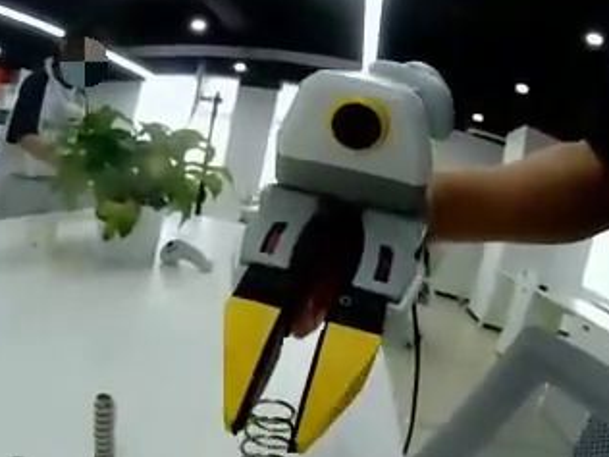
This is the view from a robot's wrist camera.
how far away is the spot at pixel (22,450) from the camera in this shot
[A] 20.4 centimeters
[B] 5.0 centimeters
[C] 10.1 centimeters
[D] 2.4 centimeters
A
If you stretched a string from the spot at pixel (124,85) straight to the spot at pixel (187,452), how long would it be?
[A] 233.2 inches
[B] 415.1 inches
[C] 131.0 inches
A
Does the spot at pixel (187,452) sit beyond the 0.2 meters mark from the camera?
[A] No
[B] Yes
B
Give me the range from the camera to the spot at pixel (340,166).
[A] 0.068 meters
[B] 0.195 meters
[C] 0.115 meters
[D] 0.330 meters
B
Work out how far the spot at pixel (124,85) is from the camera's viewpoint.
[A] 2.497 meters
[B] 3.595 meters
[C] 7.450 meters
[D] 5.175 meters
D
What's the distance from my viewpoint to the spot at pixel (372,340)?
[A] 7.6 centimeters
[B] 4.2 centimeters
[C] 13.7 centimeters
C
